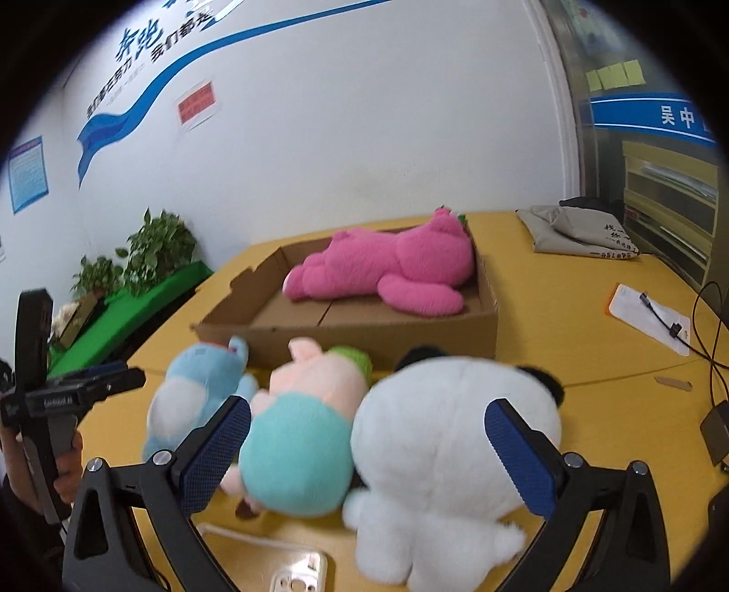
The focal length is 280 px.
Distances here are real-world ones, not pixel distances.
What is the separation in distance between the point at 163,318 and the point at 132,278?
0.295 m

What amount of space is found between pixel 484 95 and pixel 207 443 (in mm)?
1065

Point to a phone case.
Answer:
(295, 574)

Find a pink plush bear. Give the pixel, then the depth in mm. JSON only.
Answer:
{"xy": [392, 268], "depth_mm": 456}

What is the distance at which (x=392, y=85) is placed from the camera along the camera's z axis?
70.4 cm

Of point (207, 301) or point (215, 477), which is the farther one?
point (207, 301)

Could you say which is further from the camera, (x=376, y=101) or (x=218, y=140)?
(x=218, y=140)

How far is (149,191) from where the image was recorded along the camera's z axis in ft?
3.544

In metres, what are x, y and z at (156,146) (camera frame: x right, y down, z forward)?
(-1.073, -0.860, 0.927)

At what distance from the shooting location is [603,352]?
0.911 ft

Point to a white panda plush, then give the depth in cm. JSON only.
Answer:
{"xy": [446, 461], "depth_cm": 13.9}

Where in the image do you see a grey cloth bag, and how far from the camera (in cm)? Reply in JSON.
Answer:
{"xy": [578, 227], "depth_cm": 52.3}

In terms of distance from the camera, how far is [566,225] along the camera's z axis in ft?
1.723

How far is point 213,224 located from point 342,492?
1323 mm

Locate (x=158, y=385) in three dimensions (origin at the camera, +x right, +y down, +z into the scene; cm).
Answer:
(-41.4, 14.0, 43.1)

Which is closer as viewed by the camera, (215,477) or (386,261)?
(215,477)

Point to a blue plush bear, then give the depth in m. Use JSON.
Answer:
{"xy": [191, 395], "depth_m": 0.269}

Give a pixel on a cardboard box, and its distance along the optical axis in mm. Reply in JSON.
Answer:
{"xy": [410, 330], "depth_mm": 299}

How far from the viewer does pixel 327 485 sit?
7.02 inches

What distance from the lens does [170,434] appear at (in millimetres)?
239

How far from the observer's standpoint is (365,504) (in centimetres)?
17.1

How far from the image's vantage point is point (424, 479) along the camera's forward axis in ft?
0.458

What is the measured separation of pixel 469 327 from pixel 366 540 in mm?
229
